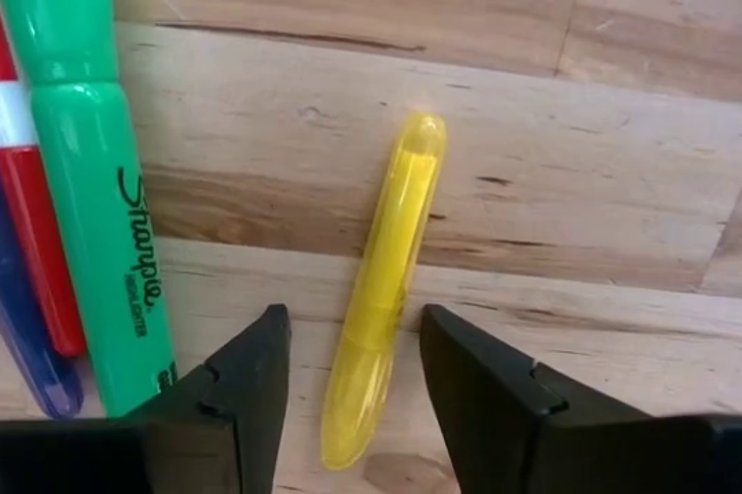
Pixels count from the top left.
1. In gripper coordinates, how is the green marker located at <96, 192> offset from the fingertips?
Left 0.050 m, up 0.037 m, back 0.018 m.
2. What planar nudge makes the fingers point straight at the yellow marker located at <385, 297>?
Right 0.004 m, up 0.013 m.
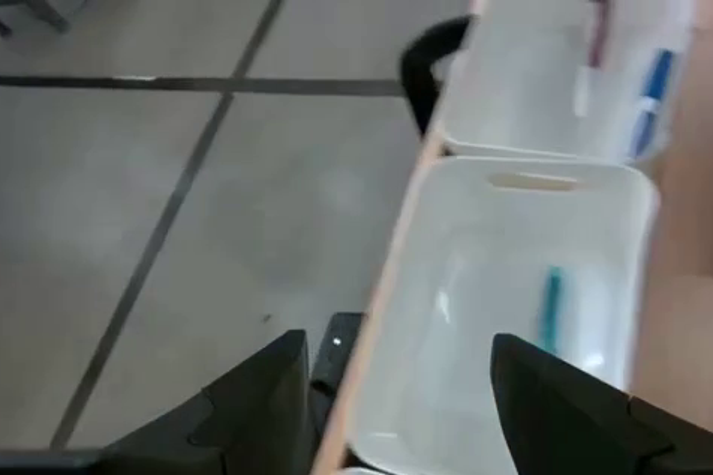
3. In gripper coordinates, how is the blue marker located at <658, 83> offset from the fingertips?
Right 0.208 m, up 0.067 m, forward 0.289 m.
